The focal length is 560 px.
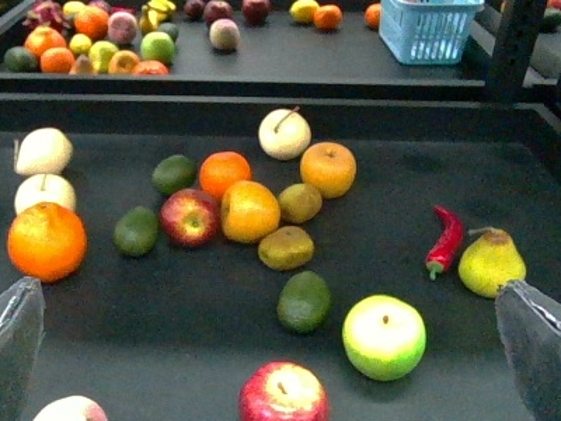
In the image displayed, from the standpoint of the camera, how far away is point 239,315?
0.676 metres

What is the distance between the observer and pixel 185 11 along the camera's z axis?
186.4 cm

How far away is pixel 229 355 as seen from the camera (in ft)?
2.052

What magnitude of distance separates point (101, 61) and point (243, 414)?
40.86 inches

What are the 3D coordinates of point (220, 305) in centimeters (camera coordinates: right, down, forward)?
(-7.4, 11.5, 68.7)

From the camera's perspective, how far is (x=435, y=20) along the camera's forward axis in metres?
1.444

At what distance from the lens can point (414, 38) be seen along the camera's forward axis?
1.471 meters

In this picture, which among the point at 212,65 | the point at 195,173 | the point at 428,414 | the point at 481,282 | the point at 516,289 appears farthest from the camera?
the point at 212,65

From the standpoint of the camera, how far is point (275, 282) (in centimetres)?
72.6

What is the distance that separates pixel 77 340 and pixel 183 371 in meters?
0.131

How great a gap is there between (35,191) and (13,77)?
50.0 centimetres

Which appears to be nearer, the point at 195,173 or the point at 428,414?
the point at 428,414

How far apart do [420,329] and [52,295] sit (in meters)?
0.435

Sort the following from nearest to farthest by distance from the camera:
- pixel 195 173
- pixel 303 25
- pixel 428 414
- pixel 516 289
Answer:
pixel 516 289 → pixel 428 414 → pixel 195 173 → pixel 303 25

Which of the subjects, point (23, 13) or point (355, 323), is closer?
point (355, 323)

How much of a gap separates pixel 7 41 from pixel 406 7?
1.040 metres

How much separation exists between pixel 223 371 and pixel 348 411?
0.134m

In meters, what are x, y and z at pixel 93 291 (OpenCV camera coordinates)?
(-0.237, 0.102, 0.693)

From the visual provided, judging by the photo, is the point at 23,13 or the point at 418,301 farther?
the point at 23,13

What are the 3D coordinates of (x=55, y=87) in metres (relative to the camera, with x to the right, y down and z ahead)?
(-0.479, -0.261, 1.133)

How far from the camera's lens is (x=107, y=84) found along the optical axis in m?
1.144

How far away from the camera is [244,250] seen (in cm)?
77.5

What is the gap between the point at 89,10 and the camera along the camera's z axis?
5.094 ft
